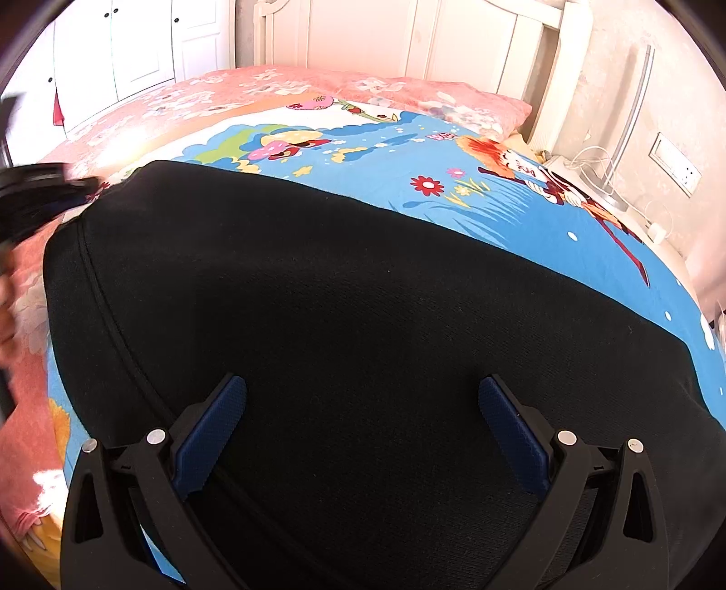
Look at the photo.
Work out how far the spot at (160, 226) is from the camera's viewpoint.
About 15 cm from the camera.
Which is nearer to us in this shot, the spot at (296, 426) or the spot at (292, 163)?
The nearer one is the spot at (296, 426).
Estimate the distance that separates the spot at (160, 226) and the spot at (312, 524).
That's roughly 20 cm.
